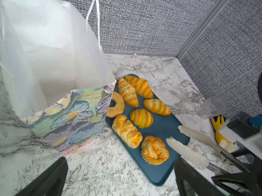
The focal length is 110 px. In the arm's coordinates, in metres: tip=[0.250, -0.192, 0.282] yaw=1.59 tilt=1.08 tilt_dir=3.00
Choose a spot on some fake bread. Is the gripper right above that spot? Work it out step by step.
Fake bread: pixel (141, 118)
Spot straight below the gripper: (91, 174)
Offset right in the picture ~ 0.155 m
Offset up in the picture ~ 0.160 m
Picture right, in the arm's axes = (cos(yaw), sin(yaw)) = (cos(1.59), sin(1.59)) = (-0.019, 1.000)
Picture up, in the arm's axes = (-sin(yaw), cos(yaw)) = (-1.000, -0.019)
Move = offset right * picture right + offset up * picture up = 0.155 * (-0.019, 1.000) + 0.160 * (-1.000, -0.019) = (-0.163, 0.152) m
Target = tip + move = (0.250, -0.192) + (-0.163, 0.152) = (0.087, -0.040) m
Length of the move = sqrt((-0.163)**2 + 0.152**2) = 0.223 m
Lined up (within 0.02 m)? 0.223 >= 0.02, so no
